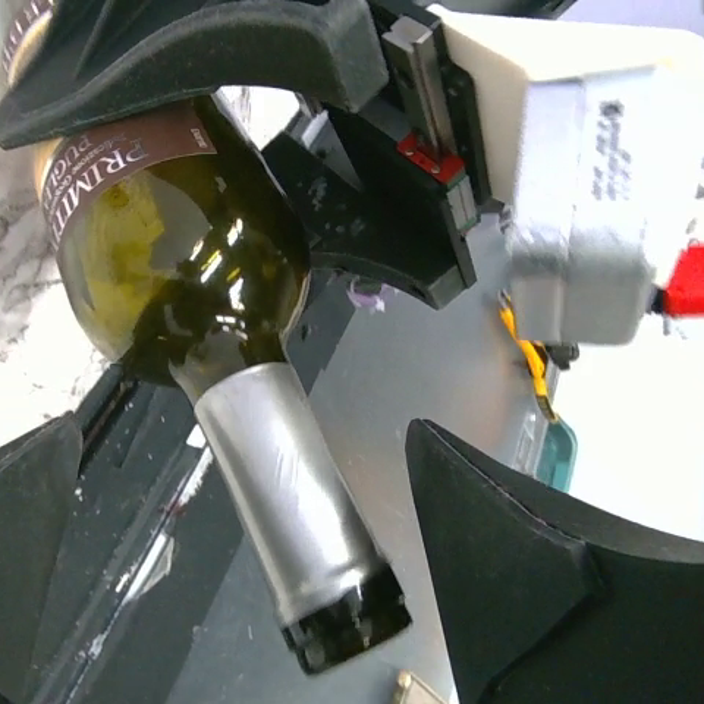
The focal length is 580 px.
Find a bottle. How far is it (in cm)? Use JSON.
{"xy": [181, 238], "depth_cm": 14.7}
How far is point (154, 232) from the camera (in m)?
0.147
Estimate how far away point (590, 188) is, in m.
0.093
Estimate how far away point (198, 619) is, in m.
0.345
